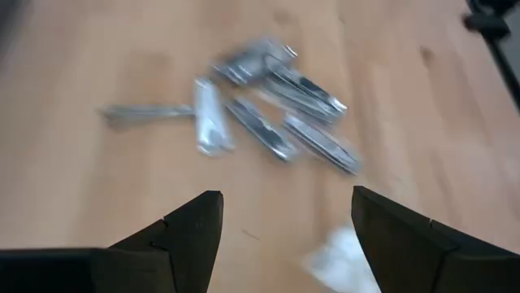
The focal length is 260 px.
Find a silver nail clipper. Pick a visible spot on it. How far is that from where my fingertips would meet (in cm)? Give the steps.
Where the fingertips would meet: pixel (286, 195), depth ≈ 11.0 cm
Silver nail clipper: pixel (271, 135), depth ≈ 23.1 cm
Ahead = object depth − fingertip depth = 23.1 − 11.0 = 12.1 cm
Right of the fingertips ≈ -0.2 cm
Down from the fingertips ≈ -3.1 cm
Total distance = √(ahead² + right² + down²) = √(12.1² + (-0.2)² + (-3.1)²) = 12.5 cm
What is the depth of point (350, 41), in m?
0.302
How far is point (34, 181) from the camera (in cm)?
20.5
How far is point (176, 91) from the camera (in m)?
0.252
